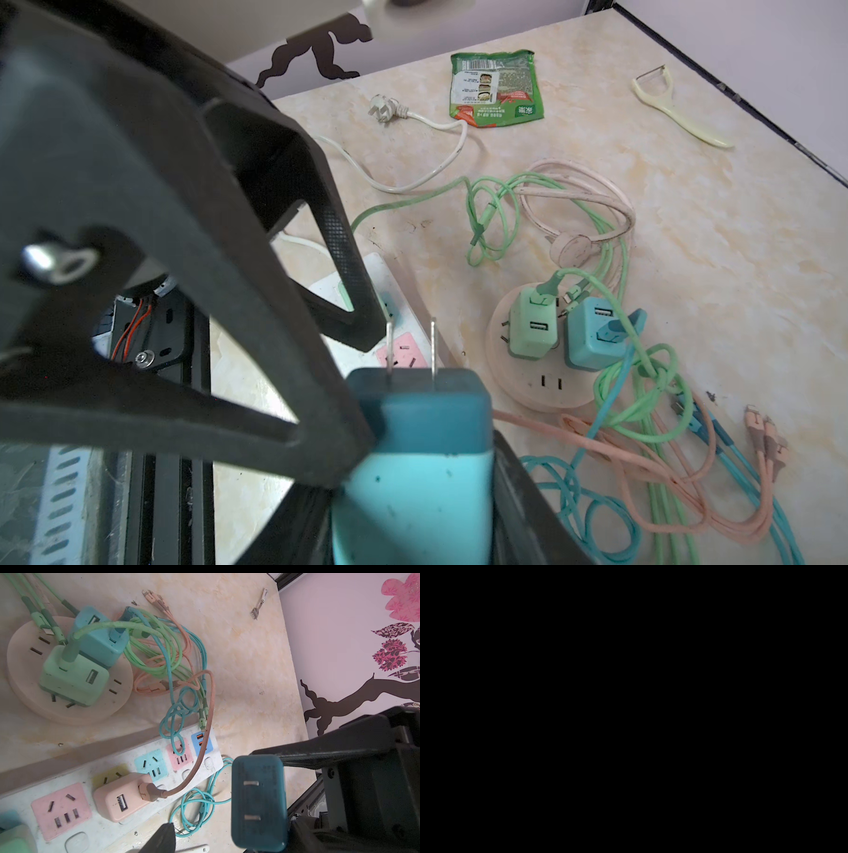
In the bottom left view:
### how far forward along the approach axis is the pink socket at x=60, y=812 relative to the finger tips
around 5.6 cm

### Find the gripper-frame vertical offset from the pointing axis to the blue charger plug at x=259, y=802.
up by 1.7 cm

### How much do the fingers need to go left or right to get in line with the round socket board at x=29, y=650?
left by 17.7 cm

